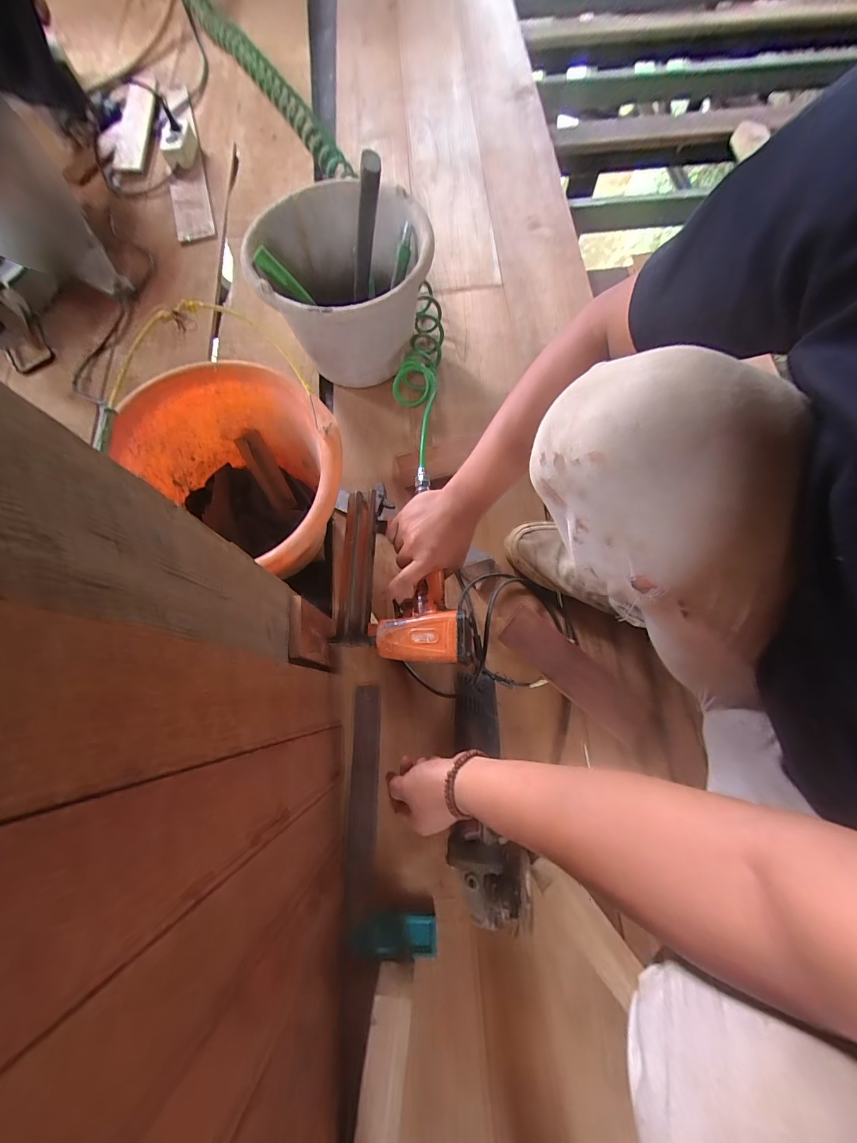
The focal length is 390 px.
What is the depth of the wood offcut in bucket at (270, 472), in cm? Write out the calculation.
Edge pixels: (242, 433), (291, 512)
Real size: about 14.1 cm
Size in the image = sqrt((291 - 242)^2 + (512 - 433)^2) = 93 px
Depth = focal length * real size / size in the image = 390 * 14.1 / 93 = 59.1 cm
